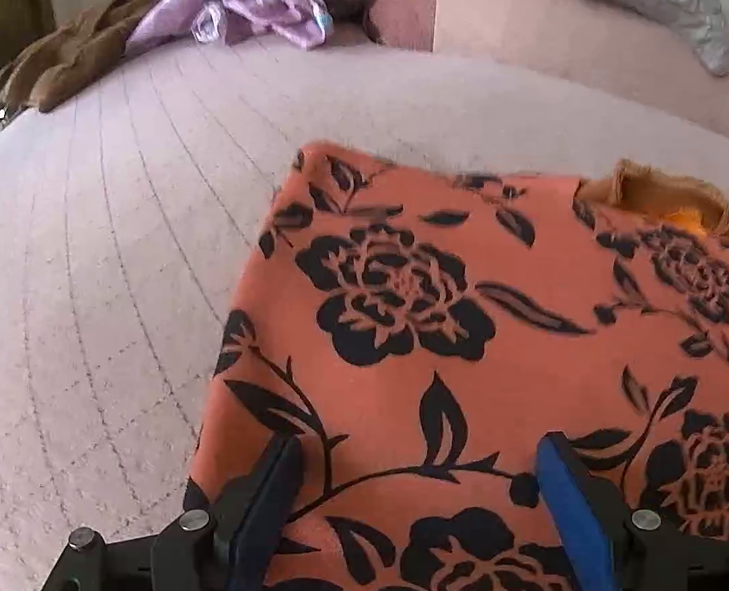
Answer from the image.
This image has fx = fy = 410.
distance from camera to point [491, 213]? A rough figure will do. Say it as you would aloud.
Nineteen centimetres.

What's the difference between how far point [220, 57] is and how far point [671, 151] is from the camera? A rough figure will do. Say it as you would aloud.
Nine centimetres.

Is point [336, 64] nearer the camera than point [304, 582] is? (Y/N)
N.

